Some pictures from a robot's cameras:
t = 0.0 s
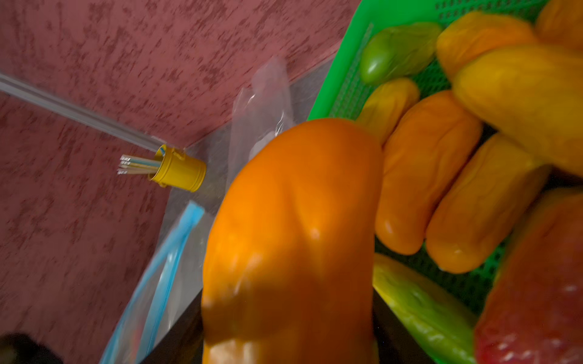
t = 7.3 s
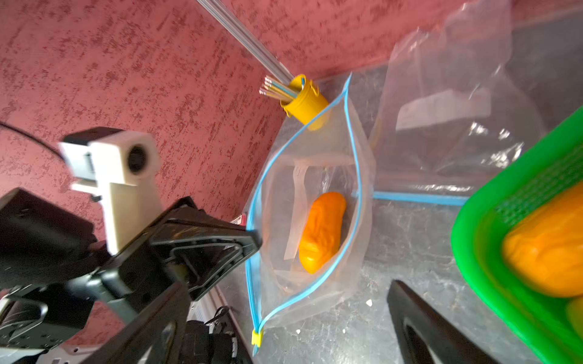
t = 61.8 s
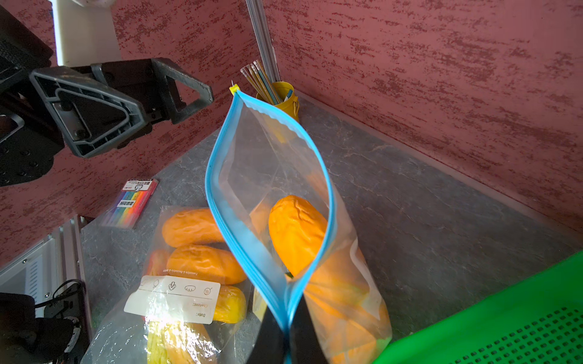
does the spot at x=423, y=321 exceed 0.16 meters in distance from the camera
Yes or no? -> Yes.
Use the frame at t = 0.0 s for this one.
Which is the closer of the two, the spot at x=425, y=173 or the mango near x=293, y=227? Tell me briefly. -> Closer: the mango near x=293, y=227
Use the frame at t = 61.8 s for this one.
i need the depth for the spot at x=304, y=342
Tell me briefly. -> Somewhere near 0.065 meters.
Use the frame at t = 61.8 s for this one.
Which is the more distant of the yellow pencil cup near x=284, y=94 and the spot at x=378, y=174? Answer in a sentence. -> It's the yellow pencil cup near x=284, y=94.
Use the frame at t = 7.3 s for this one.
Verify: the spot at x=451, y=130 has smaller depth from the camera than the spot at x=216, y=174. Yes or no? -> Yes.
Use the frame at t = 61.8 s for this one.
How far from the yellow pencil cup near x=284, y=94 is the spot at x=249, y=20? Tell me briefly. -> About 0.274 meters apart.
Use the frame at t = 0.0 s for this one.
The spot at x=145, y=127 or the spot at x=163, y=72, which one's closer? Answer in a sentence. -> It's the spot at x=163, y=72.
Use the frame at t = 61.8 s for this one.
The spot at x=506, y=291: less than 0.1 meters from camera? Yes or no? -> No.
